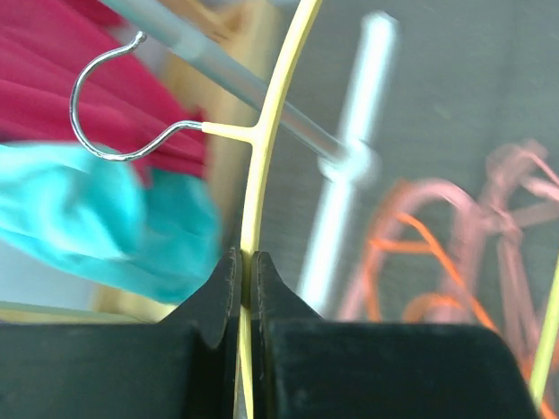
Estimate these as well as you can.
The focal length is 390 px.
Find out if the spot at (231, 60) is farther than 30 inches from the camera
no
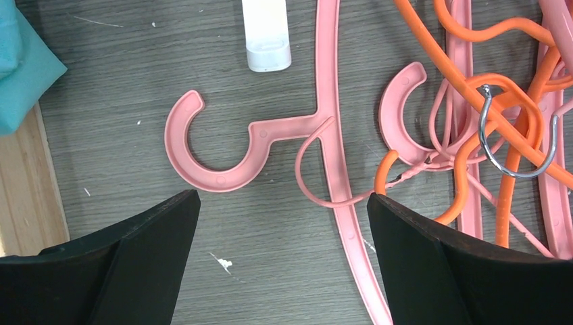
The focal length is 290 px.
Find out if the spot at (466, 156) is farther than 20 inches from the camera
no
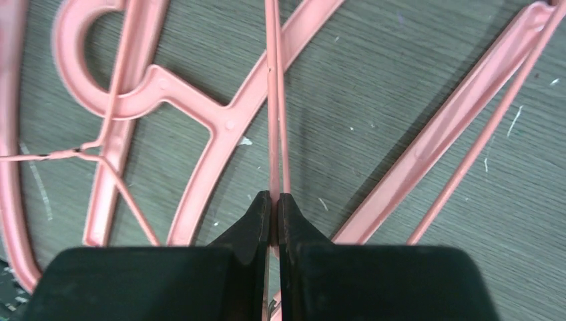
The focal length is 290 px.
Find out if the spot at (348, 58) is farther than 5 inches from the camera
yes
